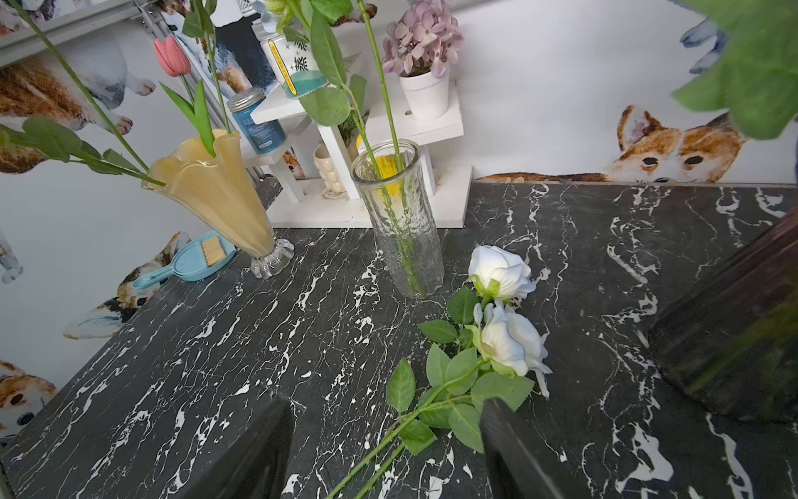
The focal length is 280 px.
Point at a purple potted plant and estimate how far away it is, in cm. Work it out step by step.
Position in the image: (422, 44)
Endpoints: (384, 48), (448, 64)
Span in the image = sqrt((448 - 384)^2 + (64 - 48)^2) = 66 px
Actual span ≈ 8.3 cm
Depth = focal length * actual span / span in the image = 280 * 8.3 / 66 = 35.2 cm
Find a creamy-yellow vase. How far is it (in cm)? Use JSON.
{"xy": [209, 182], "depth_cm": 39.8}
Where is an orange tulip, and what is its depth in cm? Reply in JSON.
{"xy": [173, 59], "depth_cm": 40.6}
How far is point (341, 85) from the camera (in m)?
0.288
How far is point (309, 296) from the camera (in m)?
0.480
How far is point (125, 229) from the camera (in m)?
0.630
